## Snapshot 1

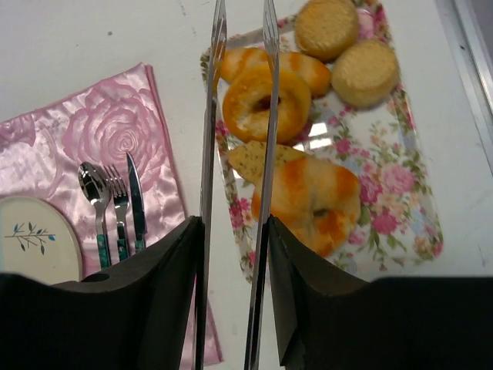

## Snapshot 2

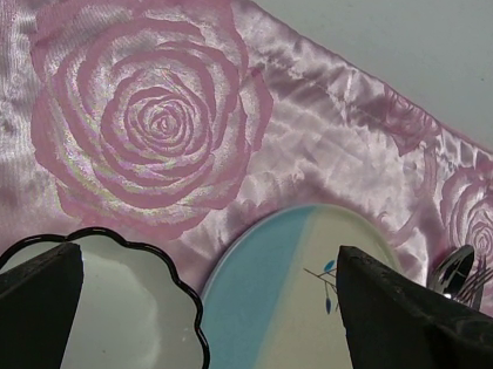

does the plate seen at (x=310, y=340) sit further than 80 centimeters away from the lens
nope
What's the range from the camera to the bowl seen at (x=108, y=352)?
26.8 centimeters
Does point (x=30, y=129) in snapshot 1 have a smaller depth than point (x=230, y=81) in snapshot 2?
nope
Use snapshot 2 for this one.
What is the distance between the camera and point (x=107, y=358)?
26.7 centimeters
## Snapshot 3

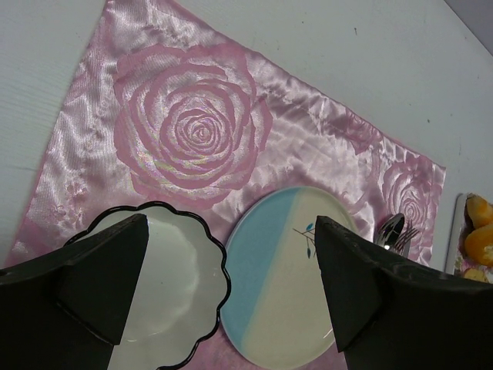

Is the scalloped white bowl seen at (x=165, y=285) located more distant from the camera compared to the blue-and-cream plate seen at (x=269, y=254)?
nope
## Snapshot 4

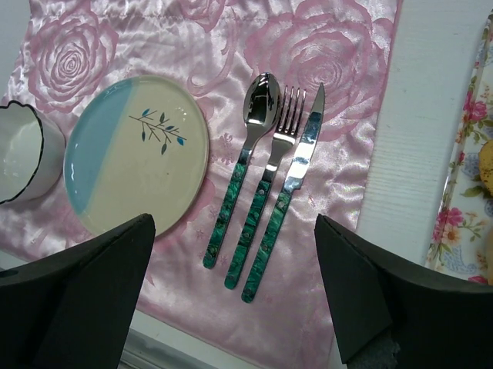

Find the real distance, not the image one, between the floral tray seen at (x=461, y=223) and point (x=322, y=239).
18.7 centimeters
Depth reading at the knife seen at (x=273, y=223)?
30.2 centimeters
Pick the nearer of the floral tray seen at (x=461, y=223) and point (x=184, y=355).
the floral tray seen at (x=461, y=223)
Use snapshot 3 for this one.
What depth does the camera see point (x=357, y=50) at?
41.1 centimeters
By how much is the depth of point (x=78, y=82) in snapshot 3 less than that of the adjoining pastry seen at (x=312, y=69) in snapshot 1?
7.2 centimeters
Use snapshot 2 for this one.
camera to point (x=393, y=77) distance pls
41.7 centimeters
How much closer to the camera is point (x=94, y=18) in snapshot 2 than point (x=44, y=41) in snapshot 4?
18.5 centimeters
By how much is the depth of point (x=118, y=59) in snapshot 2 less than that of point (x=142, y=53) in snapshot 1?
12.2 centimeters
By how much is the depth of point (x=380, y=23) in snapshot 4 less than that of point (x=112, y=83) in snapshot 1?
10.4 centimeters
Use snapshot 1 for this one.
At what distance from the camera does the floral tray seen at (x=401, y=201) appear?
32.0 centimeters
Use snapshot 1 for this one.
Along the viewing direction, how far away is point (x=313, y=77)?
31.5 centimeters
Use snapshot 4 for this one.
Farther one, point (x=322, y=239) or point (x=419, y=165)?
point (x=419, y=165)
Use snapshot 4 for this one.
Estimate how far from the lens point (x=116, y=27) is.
40.9 centimeters
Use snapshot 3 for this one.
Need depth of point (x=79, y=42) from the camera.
24.6 centimeters
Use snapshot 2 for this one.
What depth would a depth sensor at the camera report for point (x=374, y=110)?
38.5 centimeters
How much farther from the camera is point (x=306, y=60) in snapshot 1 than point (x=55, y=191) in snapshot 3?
8.3 centimeters
